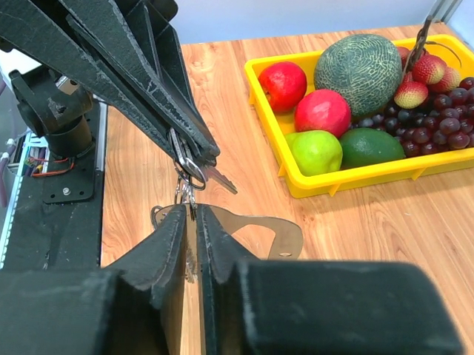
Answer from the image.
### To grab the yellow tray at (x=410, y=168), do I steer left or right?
right

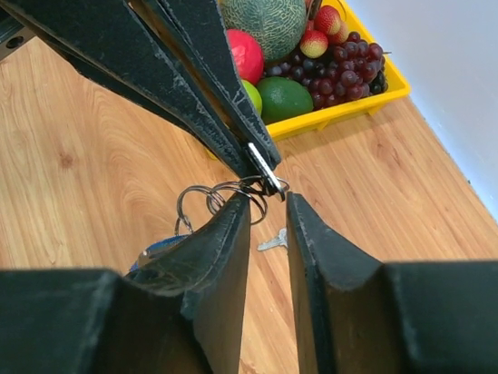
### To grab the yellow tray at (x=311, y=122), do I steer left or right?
right

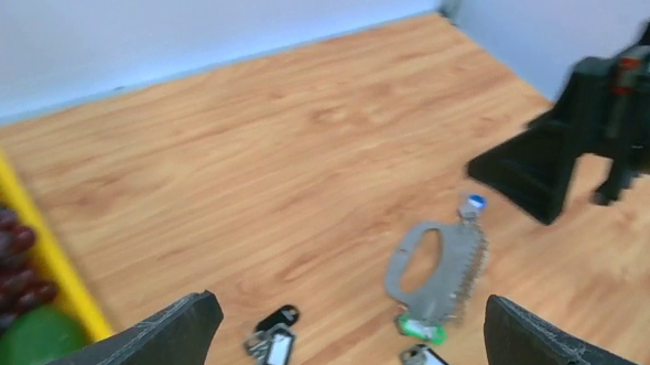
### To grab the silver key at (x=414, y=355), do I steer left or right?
right

